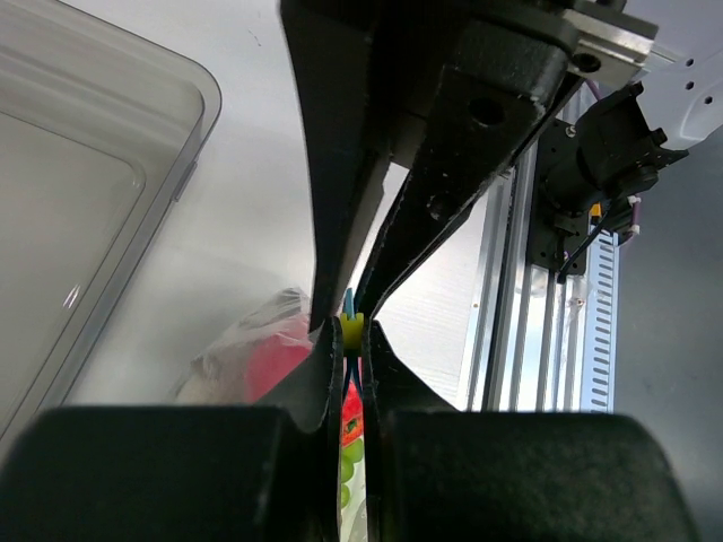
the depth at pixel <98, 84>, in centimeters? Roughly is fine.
Estimated at 42 cm.
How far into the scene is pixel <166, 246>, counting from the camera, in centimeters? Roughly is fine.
It's 39 cm away.
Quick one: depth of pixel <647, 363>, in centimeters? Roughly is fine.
That's 48 cm.
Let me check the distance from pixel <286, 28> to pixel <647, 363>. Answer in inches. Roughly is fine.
About 21 in, straight-line.
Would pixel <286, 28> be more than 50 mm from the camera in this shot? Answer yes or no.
yes
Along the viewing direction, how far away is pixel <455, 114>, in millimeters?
Depth: 94 mm.
